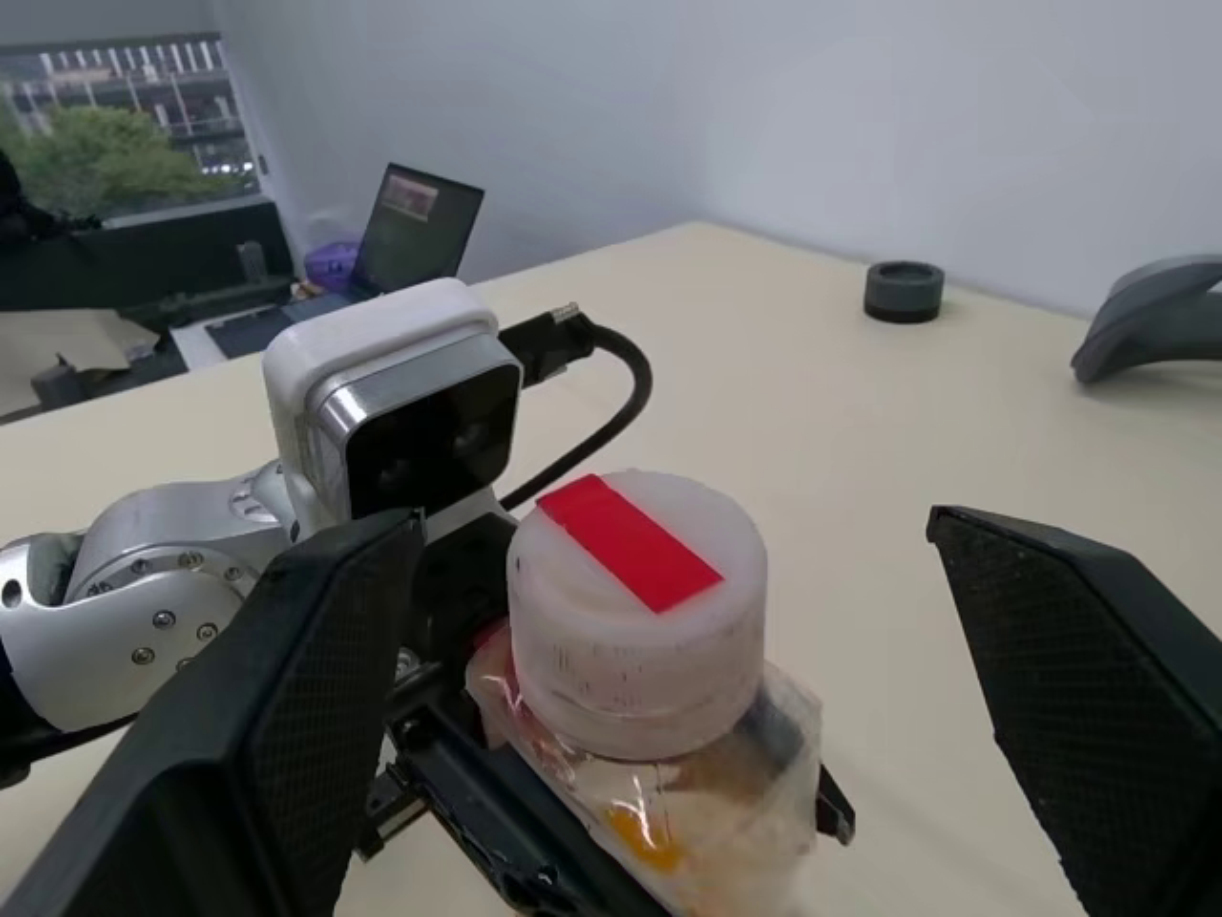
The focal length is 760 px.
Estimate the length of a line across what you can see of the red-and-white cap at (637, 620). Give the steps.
Real size ≈ 4.7 cm
Edge pixels: (637, 470), (637, 759)
Size in the image = 759 - 470 = 289 px
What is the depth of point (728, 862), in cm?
11.6
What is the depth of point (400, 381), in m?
0.141
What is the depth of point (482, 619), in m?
0.169
